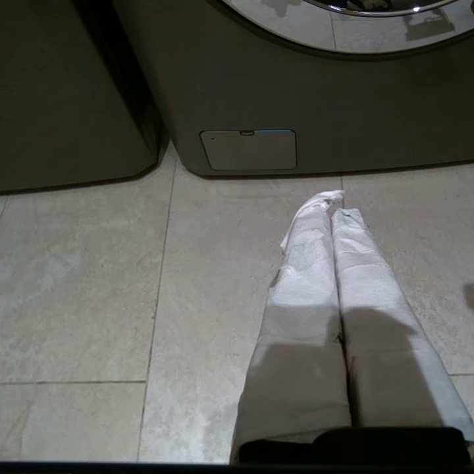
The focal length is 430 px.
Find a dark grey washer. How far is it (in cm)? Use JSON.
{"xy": [343, 98], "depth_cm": 65.1}
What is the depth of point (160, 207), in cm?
82.8
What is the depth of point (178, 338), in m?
0.713
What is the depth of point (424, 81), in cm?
63.0
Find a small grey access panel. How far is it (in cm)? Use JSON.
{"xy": [248, 149], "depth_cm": 75.4}
